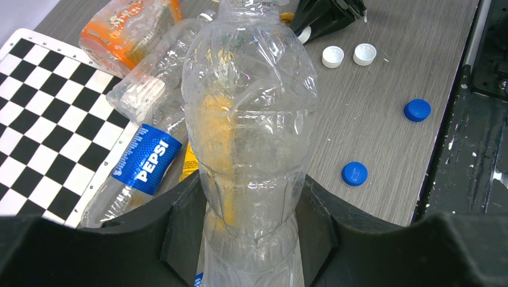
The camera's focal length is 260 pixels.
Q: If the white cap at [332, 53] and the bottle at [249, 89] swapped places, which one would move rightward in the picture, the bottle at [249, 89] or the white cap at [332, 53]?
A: the bottle
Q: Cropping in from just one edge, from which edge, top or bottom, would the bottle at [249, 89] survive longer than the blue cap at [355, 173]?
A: bottom
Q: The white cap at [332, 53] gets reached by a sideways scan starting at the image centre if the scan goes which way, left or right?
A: right
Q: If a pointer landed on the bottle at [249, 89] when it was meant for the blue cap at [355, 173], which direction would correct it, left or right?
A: right
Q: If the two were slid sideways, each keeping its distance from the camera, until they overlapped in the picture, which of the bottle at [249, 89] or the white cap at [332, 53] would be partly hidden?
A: the white cap
